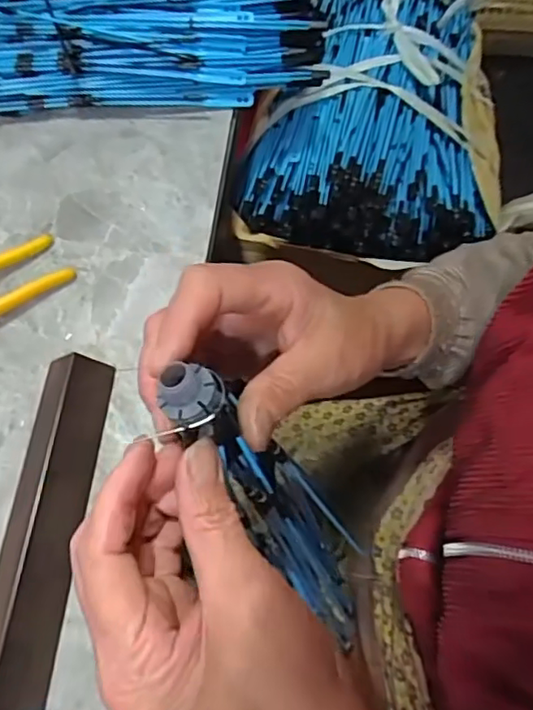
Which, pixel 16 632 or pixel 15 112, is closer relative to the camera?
pixel 16 632

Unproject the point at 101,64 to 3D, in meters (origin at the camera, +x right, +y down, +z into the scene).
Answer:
(-0.148, -0.259, 0.514)

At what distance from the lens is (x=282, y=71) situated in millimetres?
543

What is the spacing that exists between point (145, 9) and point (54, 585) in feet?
1.559

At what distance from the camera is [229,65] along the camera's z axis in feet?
1.733

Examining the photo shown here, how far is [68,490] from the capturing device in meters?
0.395

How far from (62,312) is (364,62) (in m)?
0.424

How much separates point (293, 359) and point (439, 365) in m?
0.140

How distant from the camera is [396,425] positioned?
58.8 centimetres

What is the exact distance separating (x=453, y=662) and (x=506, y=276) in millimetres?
216

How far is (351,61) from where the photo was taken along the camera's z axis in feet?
2.239

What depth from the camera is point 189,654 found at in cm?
20.7

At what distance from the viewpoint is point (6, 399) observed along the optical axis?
430mm

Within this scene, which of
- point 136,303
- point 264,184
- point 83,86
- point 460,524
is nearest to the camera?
point 460,524

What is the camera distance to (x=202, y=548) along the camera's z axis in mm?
226

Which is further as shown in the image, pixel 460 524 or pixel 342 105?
pixel 342 105

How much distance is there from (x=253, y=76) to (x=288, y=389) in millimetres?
377

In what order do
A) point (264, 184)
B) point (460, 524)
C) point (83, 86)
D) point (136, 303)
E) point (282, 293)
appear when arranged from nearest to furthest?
point (282, 293), point (460, 524), point (136, 303), point (83, 86), point (264, 184)

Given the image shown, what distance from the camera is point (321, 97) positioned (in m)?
0.643

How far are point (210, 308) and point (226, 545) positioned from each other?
0.091 meters

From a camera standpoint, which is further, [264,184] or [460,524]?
[264,184]

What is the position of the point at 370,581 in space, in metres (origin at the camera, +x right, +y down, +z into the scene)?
(0.080, 0.178, 0.507)

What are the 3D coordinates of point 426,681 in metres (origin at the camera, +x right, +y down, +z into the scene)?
(0.100, 0.207, 0.414)
